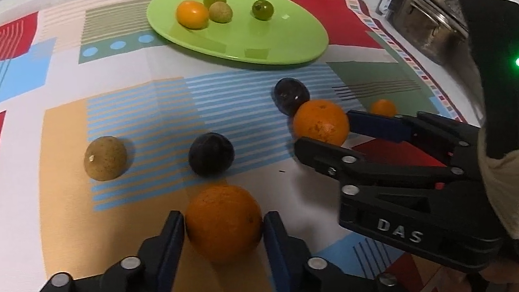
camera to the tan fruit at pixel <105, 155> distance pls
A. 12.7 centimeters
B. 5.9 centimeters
A.
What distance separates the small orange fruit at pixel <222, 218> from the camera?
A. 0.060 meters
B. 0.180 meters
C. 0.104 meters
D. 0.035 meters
C.
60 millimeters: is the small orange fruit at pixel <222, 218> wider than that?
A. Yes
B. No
B.
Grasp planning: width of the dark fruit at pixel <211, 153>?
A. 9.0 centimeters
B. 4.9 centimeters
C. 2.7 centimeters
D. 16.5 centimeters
C.
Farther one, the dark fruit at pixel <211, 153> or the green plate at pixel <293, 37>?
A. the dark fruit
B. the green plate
B.
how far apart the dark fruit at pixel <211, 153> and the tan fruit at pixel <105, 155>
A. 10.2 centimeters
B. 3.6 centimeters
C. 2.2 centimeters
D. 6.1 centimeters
D.
